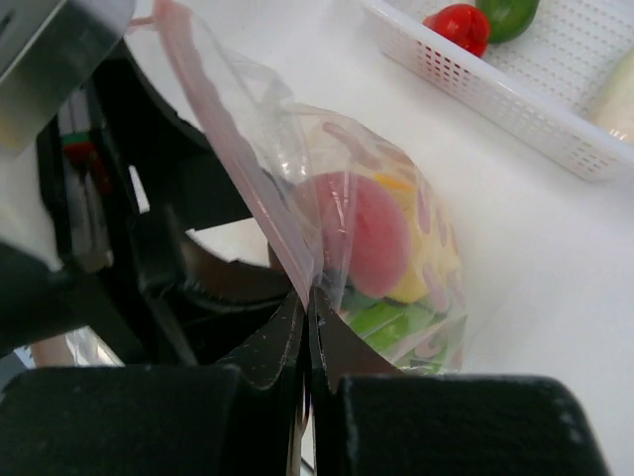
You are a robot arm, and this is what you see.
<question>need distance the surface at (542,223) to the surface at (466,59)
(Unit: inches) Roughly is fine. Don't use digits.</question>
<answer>seven inches</answer>
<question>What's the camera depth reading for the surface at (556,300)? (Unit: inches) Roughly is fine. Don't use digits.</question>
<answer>fourteen inches</answer>
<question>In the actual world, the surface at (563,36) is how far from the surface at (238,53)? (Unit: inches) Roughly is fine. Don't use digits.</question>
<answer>fourteen inches</answer>
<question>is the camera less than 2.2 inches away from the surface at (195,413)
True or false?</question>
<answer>true</answer>
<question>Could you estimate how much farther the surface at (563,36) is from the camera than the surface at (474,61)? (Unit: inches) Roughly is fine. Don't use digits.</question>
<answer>four inches</answer>
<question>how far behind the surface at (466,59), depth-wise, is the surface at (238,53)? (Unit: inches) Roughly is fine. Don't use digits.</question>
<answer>six inches</answer>
